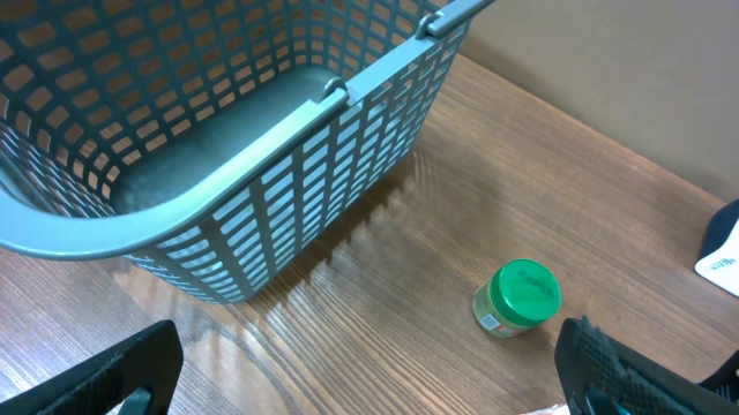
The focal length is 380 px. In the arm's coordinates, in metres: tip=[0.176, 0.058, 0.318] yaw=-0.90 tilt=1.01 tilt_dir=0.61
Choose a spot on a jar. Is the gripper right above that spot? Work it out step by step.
Jar: pixel (516, 300)
Where the gripper would land: (332, 412)
Offset right in the picture ~ 0.174 m
Offset up in the picture ~ 0.097 m
Picture right, in the arm's axes = (cos(yaw), sin(yaw)) = (cos(-0.90), sin(-0.90)) = (0.622, -0.783)
Picture up, in the arm's axes = (-sin(yaw), cos(yaw)) = (0.783, 0.622)
Move = offset right * picture right + offset up * picture up = 0.174 * (0.622, -0.783) + 0.097 * (0.783, 0.622) = (0.184, -0.076) m
Goal = tip + move = (0.176, 0.058) + (0.184, -0.076) = (0.360, -0.018) m
Length of the move = sqrt(0.184**2 + (-0.076)**2) = 0.199 m
Lined up (within 0.02 m)? 0.199 >= 0.02, so no
